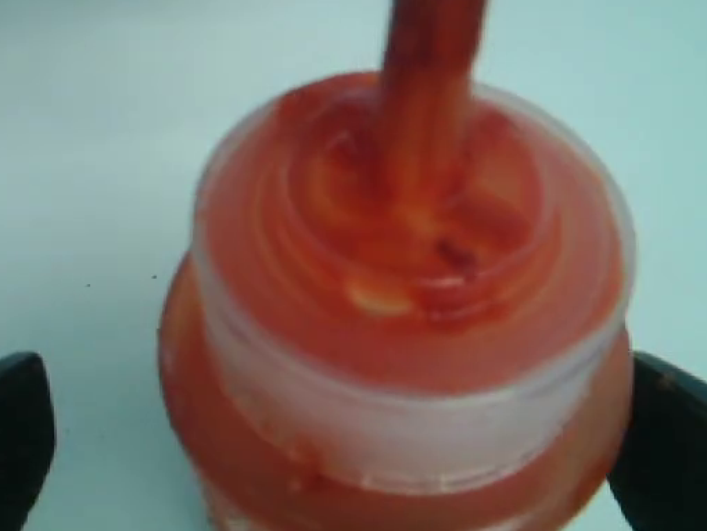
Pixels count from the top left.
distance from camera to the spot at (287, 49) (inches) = 16.2
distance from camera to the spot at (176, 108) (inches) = 14.8
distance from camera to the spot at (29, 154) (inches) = 13.8
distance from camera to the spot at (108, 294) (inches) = 11.7
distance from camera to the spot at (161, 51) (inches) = 16.0
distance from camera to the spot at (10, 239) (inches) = 12.4
